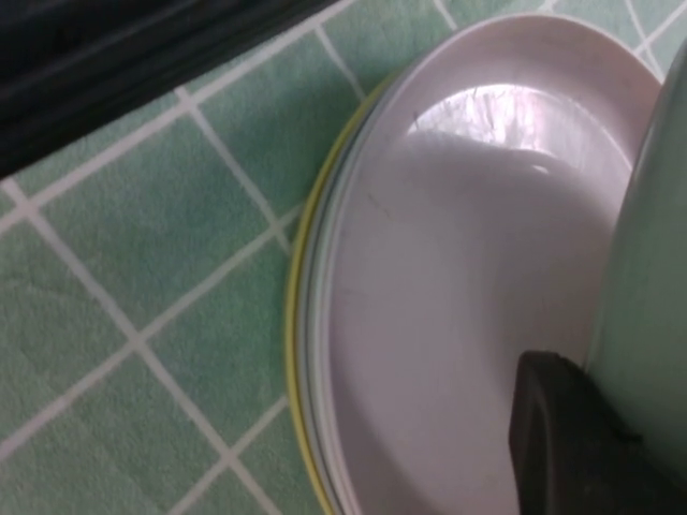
Out of the point at 190,156 and the point at 592,467, the one further from the camera is the point at 190,156.
The distance between the lens and the point at 120,104 is 16.4 cm.
Out of the point at 48,468 and the point at 367,283, closest to the camera is the point at 48,468.
By my estimate, the point at 326,33 is 19.6 cm from the camera.
Measured from the camera, the point at 286,399 is 18.2 cm away.
Measured point to point, the point at 286,399 and the point at 367,283 are 4.2 cm apart.
